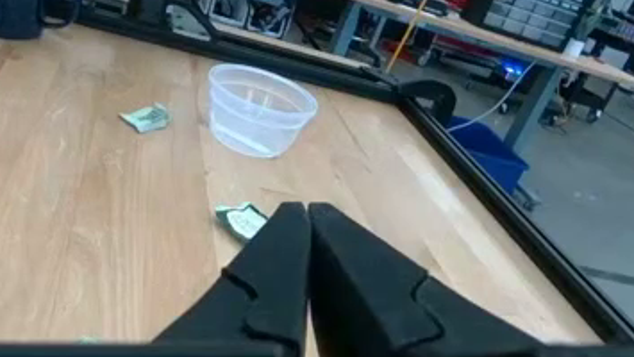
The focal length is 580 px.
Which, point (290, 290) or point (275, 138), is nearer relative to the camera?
point (290, 290)

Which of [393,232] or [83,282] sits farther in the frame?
[393,232]

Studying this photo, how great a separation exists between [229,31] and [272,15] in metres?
1.598

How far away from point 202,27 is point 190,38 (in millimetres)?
35

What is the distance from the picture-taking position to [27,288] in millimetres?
290

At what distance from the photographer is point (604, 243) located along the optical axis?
297.4cm

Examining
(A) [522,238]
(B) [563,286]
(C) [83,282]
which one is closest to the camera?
(C) [83,282]

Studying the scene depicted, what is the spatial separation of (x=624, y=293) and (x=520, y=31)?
119.0cm

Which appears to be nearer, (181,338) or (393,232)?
(181,338)

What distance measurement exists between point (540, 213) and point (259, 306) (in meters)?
3.143

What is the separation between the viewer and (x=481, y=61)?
4871 mm

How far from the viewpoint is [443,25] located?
2.395 metres

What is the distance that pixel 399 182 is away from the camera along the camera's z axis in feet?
1.938

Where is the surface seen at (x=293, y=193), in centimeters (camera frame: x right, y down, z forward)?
(-2.1, 1.2, 49.1)

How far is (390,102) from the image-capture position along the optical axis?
818mm

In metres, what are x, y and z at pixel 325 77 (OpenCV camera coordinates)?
(0.010, -0.137, 0.777)

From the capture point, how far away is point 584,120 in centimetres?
528.6

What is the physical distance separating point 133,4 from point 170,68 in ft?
0.384

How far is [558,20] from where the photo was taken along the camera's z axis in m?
2.700

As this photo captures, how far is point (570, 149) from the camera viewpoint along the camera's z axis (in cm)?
430.0

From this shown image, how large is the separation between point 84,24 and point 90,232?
0.402m

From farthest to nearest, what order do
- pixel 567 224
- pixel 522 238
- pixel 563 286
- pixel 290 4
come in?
pixel 567 224 → pixel 290 4 → pixel 522 238 → pixel 563 286

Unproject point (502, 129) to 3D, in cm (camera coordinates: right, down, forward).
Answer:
(106.7, -29.6, 350.2)
